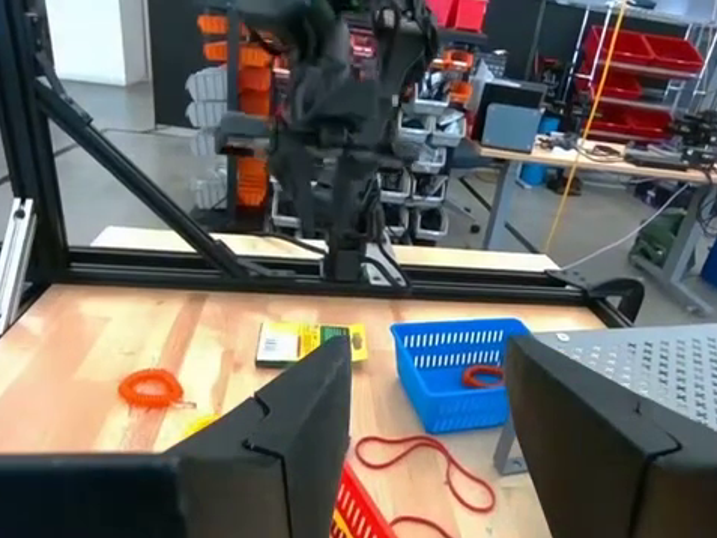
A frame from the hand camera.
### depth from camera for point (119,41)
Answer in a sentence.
Measured from the camera, point (119,41) is 456.2 cm away.

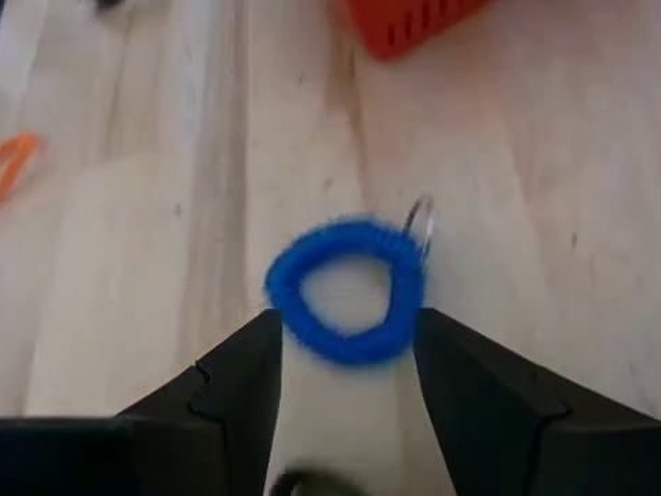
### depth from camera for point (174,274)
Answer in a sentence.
Measured from the camera, point (174,274) is 16.5 cm away.

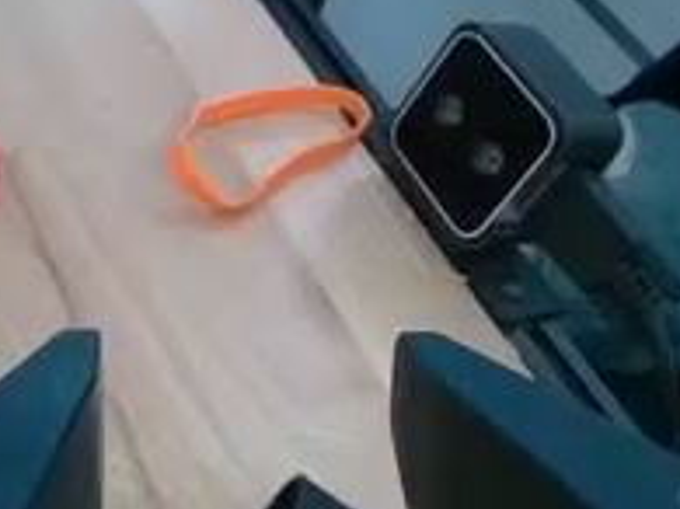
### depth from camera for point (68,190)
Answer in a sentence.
Measured from the camera, point (68,190) is 27.5 cm away.

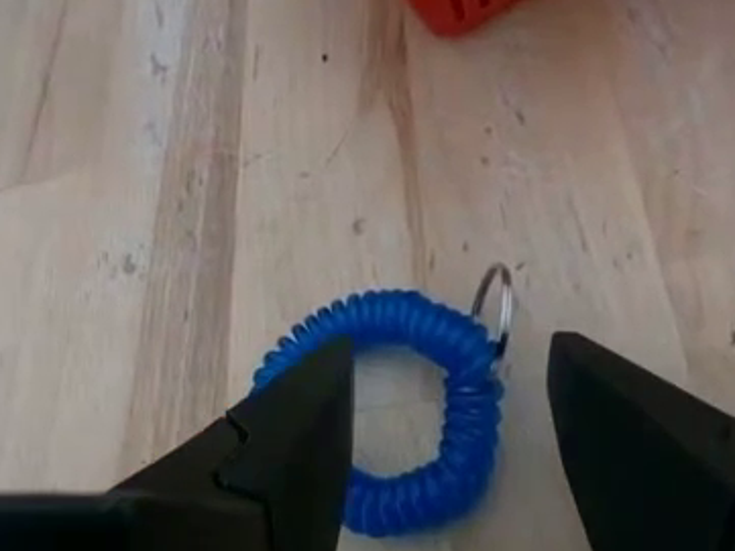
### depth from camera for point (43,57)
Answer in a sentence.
Measured from the camera, point (43,57) is 22.0 cm away.

